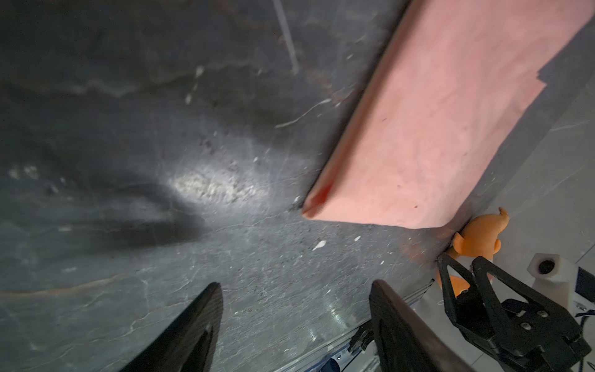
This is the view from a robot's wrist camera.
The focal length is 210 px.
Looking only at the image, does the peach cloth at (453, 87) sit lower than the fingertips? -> no
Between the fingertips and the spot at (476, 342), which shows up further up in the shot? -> the fingertips
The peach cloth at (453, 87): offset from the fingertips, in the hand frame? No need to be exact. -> right by 95 millimetres, up by 78 millimetres, forward by 71 millimetres
